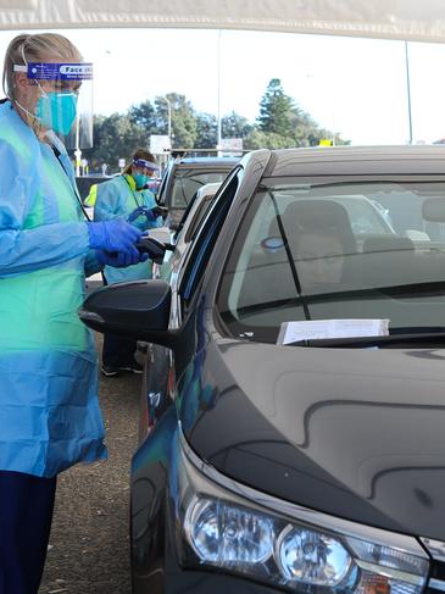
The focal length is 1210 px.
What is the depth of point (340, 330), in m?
3.10
